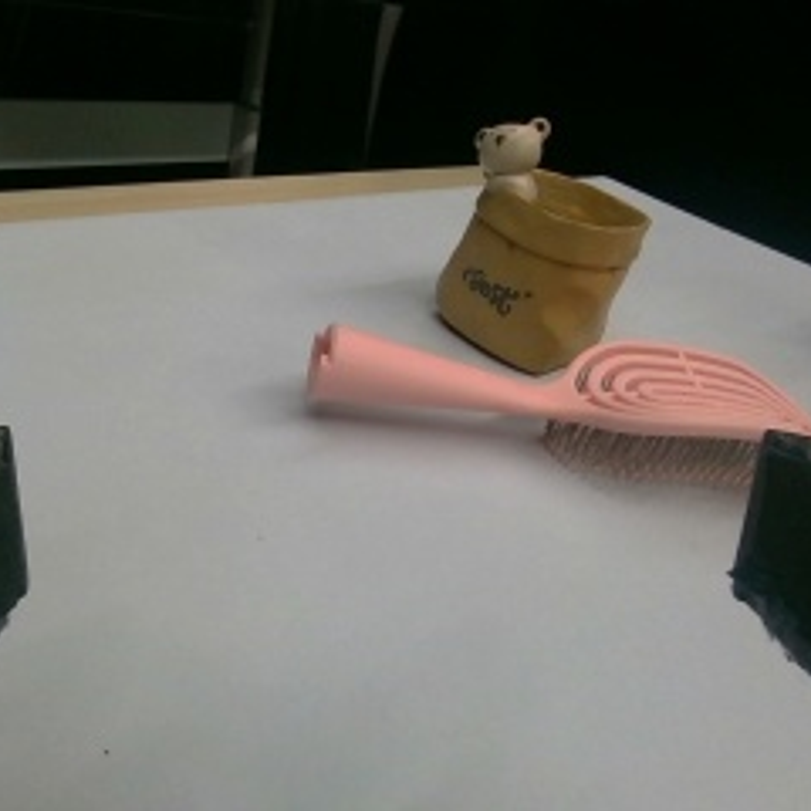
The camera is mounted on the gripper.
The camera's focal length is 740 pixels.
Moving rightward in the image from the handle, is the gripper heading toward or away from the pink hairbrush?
Toward.

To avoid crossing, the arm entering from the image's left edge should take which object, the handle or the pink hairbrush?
The handle.

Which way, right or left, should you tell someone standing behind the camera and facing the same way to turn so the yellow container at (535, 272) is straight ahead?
Right.

